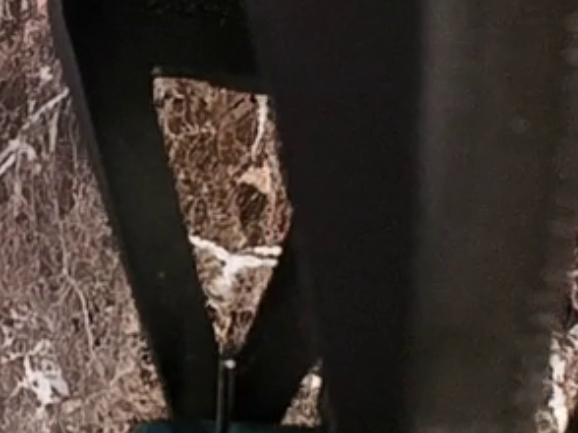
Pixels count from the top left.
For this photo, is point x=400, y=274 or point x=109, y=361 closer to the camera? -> point x=400, y=274
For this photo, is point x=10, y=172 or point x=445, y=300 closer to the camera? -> point x=445, y=300
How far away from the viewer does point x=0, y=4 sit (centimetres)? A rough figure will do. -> 33 cm
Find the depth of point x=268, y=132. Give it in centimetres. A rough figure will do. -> 31 cm
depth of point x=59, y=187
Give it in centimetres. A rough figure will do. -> 32 cm
